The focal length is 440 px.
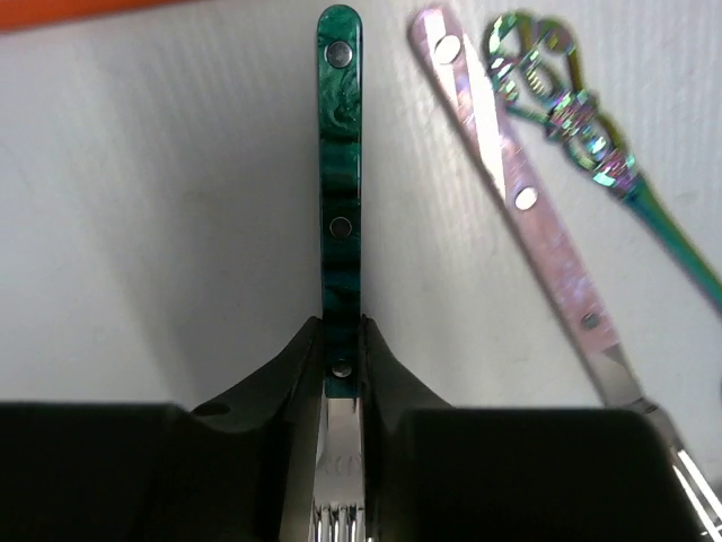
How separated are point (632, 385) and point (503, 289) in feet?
0.208

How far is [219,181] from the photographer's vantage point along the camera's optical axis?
5.18 inches

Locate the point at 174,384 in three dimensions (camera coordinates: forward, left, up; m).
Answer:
(0.157, 0.067, -0.038)

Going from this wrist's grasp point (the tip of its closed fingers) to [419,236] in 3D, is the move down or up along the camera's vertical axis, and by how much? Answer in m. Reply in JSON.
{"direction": "up", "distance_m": 0.029}

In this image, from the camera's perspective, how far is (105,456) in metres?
0.031

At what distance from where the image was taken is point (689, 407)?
0.535 ft

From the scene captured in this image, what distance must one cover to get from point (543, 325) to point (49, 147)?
164 mm

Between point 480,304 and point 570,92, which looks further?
point 480,304

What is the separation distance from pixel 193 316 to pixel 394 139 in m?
0.087

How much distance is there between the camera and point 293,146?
128 millimetres

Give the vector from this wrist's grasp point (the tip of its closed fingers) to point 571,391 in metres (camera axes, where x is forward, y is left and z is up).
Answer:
(0.010, -0.083, -0.025)

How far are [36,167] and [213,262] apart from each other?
0.058 m

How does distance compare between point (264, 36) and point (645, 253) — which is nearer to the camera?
point (264, 36)

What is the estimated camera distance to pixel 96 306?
0.478 ft

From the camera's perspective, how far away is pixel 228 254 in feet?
0.458

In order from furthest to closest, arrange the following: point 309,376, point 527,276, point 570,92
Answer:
1. point 527,276
2. point 570,92
3. point 309,376

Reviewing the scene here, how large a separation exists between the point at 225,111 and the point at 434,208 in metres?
0.067

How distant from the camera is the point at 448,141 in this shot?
0.422 ft

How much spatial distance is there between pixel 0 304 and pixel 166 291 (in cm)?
5.6

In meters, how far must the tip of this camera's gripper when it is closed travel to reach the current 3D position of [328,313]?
0.017

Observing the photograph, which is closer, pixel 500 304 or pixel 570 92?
pixel 570 92

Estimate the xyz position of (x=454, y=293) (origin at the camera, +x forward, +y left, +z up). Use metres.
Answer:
(0.145, -0.030, -0.005)

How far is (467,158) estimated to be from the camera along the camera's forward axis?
0.130 m

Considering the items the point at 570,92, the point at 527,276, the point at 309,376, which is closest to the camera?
the point at 309,376

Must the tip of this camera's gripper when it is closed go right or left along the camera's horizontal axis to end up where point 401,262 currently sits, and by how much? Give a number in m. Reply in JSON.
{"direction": "right", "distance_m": 0.019}

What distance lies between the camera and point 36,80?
4.78 inches

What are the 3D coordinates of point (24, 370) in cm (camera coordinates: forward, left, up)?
(15.4, 11.9, -3.3)
